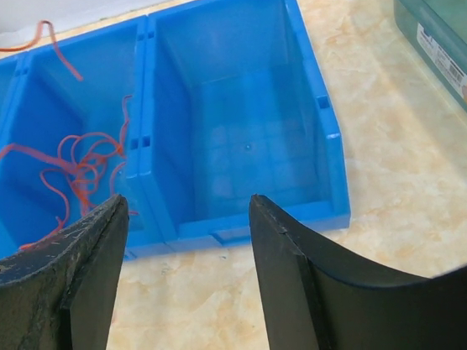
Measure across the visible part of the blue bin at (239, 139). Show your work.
Actual span ≈ 15.1 cm
Edges: (140, 128), (329, 98)
Span in the image = sqrt((329 - 140)^2 + (128 - 98)^2) = 191 px
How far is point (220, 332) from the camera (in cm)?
30.9
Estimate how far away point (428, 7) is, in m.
0.322
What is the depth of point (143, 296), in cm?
34.5
